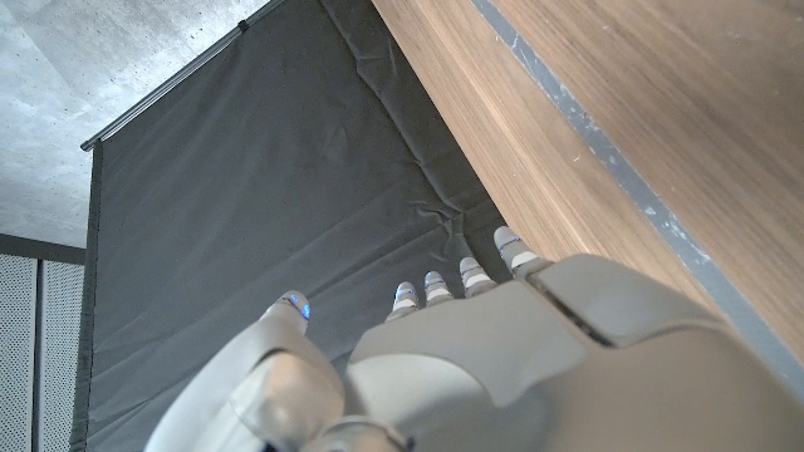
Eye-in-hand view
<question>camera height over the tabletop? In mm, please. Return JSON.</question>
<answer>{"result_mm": 134}</answer>
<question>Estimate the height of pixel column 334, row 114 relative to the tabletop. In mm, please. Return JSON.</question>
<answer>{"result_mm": 191}</answer>
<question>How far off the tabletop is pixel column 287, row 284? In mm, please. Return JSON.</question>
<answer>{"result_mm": 384}</answer>
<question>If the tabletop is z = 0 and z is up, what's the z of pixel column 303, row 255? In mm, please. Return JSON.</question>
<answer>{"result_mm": 342}</answer>
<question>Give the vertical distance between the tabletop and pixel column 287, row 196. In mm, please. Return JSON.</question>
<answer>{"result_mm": 342}</answer>
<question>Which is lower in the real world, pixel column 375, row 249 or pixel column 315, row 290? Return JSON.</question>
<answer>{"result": "pixel column 375, row 249"}</answer>
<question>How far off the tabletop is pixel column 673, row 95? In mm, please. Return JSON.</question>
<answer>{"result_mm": 0}</answer>
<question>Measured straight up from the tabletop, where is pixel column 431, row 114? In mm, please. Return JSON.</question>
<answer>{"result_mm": 18}</answer>
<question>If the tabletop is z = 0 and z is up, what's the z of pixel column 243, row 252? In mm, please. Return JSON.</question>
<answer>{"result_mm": 460}</answer>
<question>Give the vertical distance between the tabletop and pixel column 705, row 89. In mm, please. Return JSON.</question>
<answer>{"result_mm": 0}</answer>
